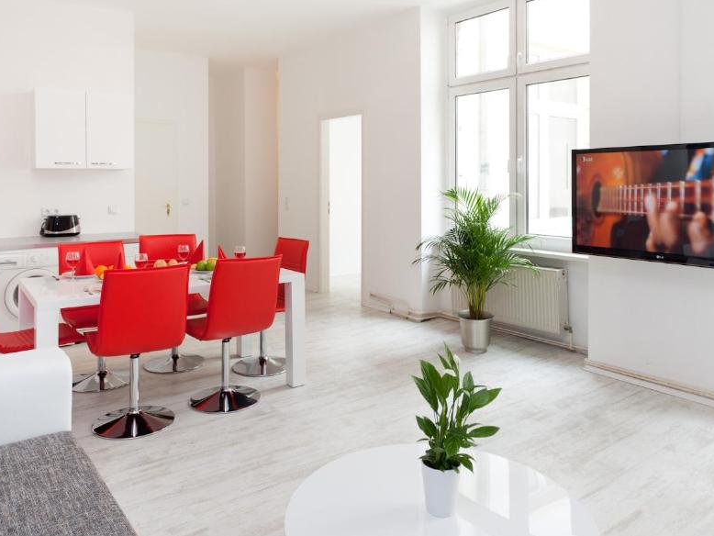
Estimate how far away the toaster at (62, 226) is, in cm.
519.1
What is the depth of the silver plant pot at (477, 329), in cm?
460.2
